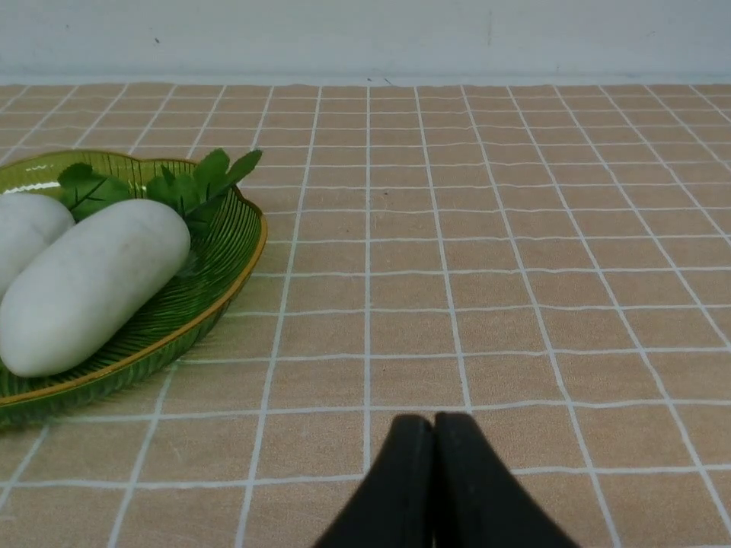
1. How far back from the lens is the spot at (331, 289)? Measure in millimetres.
Around 417 mm
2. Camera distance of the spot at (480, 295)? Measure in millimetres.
Around 406 mm
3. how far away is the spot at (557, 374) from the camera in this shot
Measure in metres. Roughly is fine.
Around 0.34 m
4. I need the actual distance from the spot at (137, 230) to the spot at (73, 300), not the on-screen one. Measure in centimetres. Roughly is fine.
Around 6 cm
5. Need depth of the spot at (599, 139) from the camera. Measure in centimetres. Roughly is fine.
Around 60 cm
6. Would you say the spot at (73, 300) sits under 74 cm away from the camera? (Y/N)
Y
